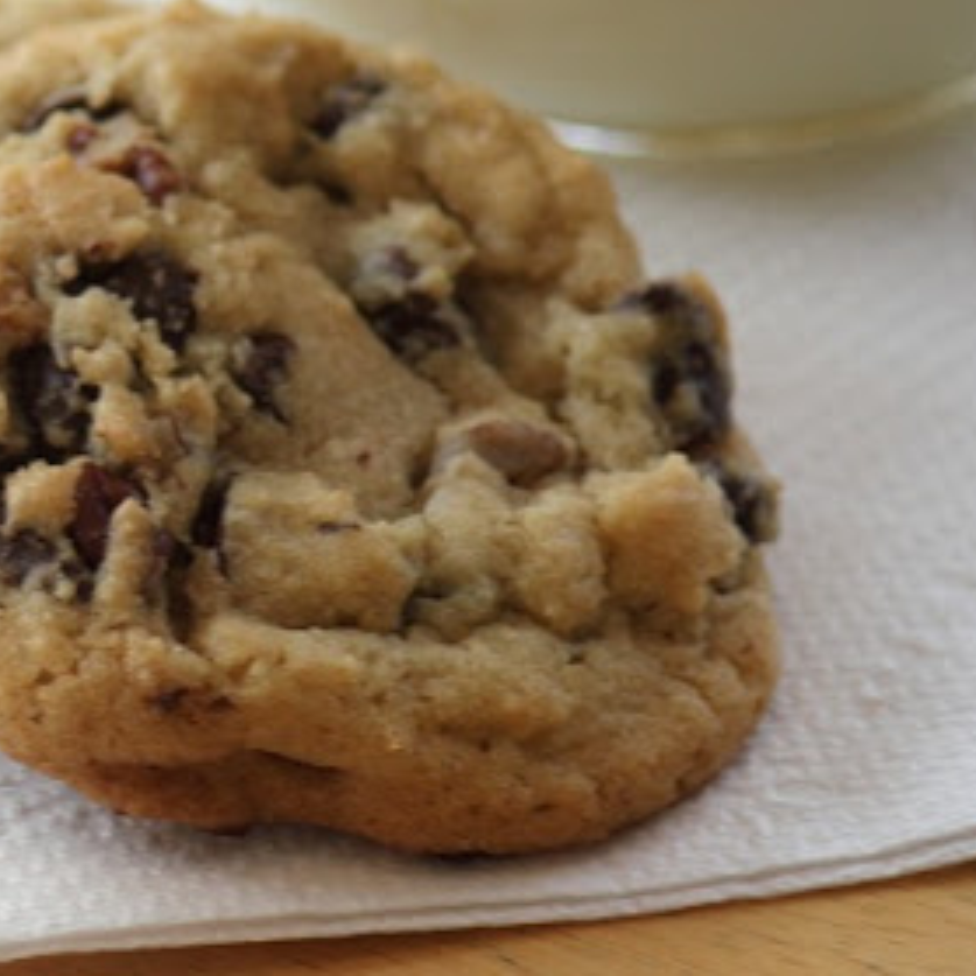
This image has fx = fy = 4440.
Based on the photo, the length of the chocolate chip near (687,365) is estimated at 0.5 inches.
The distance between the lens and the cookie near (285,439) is 11.8 inches.
